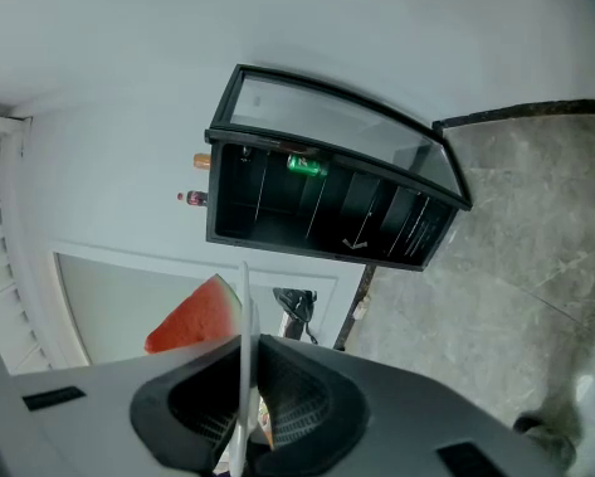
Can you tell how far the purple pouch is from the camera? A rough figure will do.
I can't spot any purple pouch.
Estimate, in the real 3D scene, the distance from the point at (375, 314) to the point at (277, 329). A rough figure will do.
About 69 cm.
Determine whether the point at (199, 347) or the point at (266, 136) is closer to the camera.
The nearer one is the point at (199, 347).
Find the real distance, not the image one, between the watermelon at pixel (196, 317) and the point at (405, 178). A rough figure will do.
The distance is about 59 cm.
